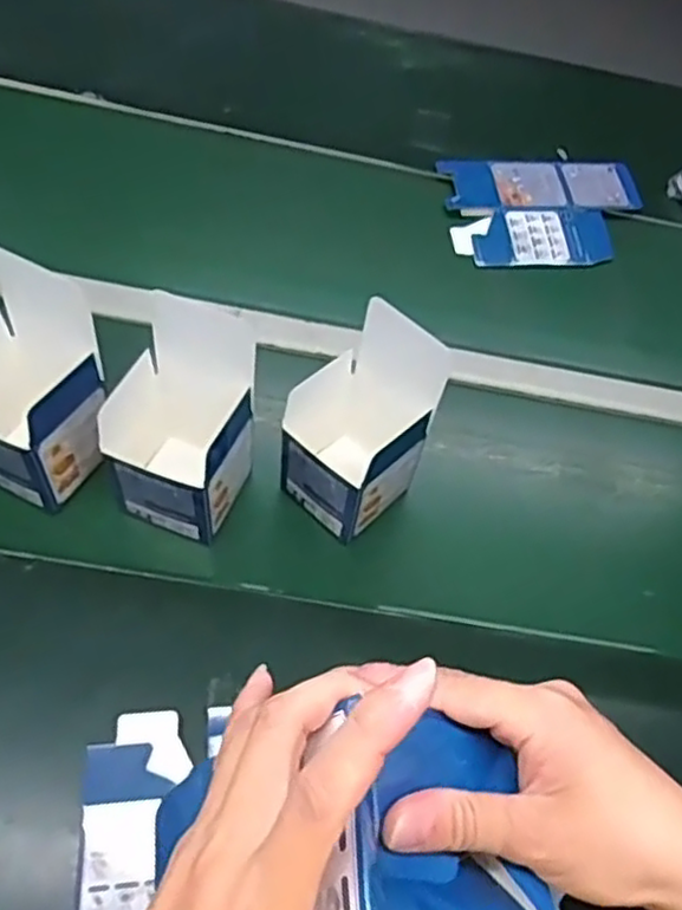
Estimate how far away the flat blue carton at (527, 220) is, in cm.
90.3
